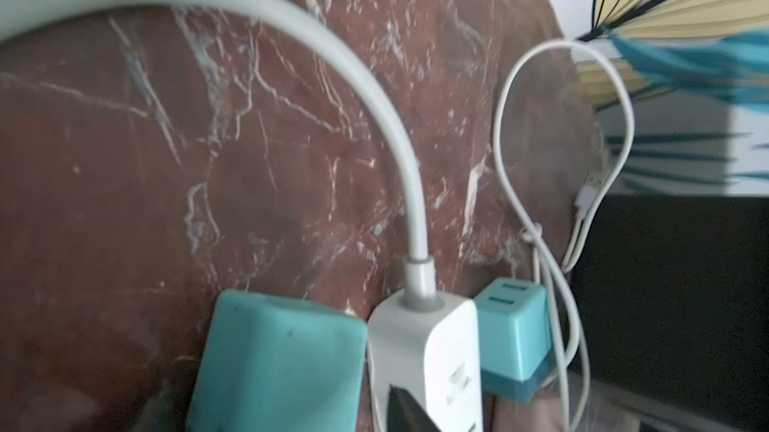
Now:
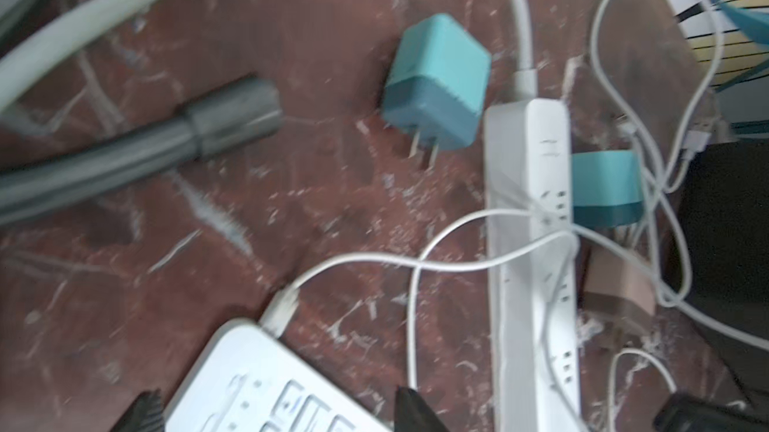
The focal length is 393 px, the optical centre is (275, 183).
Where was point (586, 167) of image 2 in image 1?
[496, 332]
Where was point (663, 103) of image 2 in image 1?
[561, 164]
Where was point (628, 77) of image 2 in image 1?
[531, 155]
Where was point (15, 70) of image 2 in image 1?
out of view
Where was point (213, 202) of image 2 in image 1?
out of view
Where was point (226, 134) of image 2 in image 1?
out of view
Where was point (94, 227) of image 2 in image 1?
out of view
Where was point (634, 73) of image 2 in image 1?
[536, 146]
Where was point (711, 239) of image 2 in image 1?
[605, 316]
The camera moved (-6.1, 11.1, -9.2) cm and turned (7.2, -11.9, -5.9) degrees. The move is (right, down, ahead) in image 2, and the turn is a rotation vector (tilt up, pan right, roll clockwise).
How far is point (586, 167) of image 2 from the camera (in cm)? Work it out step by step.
In image 1: (496, 332)
Lens distortion: small, but non-square pixels can throw off triangulation
Depth by eye ~ 25.0 cm
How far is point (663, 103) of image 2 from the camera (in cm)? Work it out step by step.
In image 1: (561, 164)
Lens distortion: small
Corrected for the turn = (561, 164) rotated by (-7.2, 11.9, 5.9) degrees = (711, 256)
Parallax in y = 256 - 103 = 153 px
Pixels from centre = 256 - 183 = 73 px
Depth = (focal length * move down - pixels from centre * move ahead) / parallax = (393 * 11.1 - 73 * (-9.2)) / 153 = (4362.3 - (-671.6)) / 153 = 5033.9 / 153 = 32.9 cm
